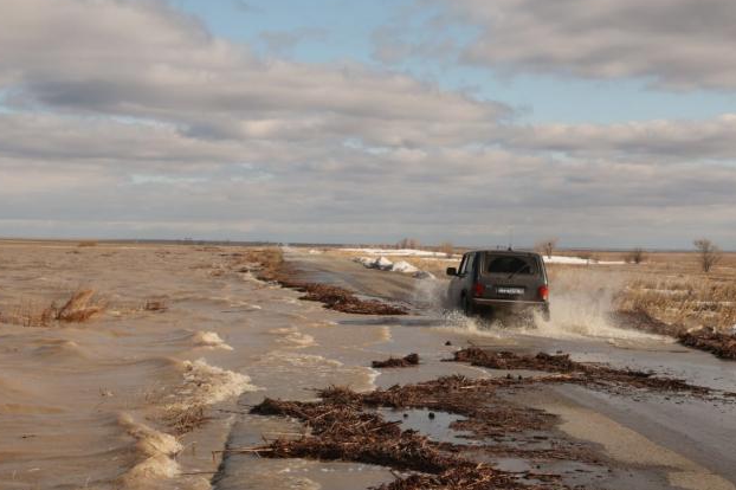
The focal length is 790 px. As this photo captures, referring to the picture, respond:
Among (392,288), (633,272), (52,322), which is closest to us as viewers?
(52,322)

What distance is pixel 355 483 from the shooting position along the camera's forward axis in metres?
6.41

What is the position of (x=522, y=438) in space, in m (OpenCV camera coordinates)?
(1.57, 1.97, 8.07)

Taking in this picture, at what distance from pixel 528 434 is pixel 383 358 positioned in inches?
240

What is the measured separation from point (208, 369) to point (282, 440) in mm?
4766

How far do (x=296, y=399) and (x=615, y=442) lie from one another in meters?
3.93

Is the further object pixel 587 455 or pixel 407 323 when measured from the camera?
pixel 407 323

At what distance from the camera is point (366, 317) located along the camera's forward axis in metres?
21.8

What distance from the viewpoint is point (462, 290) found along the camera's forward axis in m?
19.8

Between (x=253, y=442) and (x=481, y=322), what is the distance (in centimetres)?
1191

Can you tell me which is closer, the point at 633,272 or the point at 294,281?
the point at 294,281

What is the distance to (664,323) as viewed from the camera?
21.7 metres

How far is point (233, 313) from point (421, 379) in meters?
11.5

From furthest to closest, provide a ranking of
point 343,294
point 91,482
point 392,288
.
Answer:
point 392,288 → point 343,294 → point 91,482

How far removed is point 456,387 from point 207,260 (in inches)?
2633

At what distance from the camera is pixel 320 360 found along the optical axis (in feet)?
44.3

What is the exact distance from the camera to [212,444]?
7509 millimetres

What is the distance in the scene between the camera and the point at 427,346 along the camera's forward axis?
15975 millimetres

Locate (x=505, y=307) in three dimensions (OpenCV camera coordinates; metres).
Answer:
(3.18, 1.44, 18.33)

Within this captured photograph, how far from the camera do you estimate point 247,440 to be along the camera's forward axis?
768 cm

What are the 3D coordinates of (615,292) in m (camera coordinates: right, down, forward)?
(9.52, 1.84, 30.50)

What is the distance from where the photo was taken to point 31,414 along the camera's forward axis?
28.2ft

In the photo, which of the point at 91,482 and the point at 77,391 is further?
the point at 77,391
